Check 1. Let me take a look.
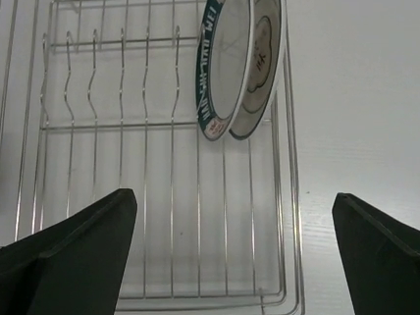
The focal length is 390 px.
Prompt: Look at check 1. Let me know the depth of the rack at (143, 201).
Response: 46.1 cm

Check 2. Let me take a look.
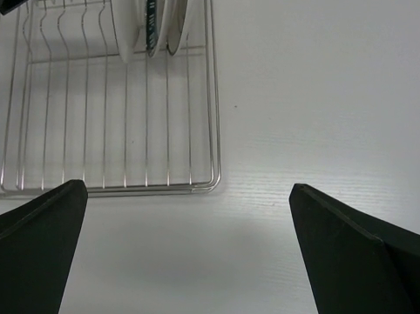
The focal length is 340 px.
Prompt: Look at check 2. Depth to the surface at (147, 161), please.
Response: 47.9 cm

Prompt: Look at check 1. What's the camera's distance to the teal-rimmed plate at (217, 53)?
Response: 43.6 cm

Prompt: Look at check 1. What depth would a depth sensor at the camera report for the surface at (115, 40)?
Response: 50.4 cm

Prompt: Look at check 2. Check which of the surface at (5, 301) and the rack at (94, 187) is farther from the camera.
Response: the rack at (94, 187)

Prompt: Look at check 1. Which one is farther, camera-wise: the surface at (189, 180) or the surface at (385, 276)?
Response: the surface at (189, 180)

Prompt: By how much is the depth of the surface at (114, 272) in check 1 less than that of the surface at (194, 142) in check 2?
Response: 34.8 cm

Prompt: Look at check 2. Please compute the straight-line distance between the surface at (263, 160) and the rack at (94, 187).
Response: 23.8 cm

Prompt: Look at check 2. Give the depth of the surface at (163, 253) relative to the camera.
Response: 45.9 cm

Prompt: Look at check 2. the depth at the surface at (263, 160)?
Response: 46.7 cm

